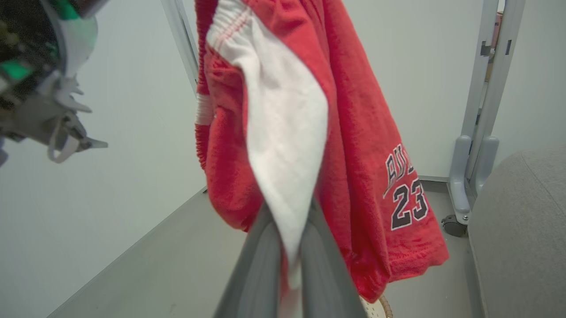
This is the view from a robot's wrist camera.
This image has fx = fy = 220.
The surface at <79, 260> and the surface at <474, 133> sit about 122.7 centimeters from each other.
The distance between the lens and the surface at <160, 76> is 74.4 centimeters.
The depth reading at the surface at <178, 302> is 60.7 centimeters.
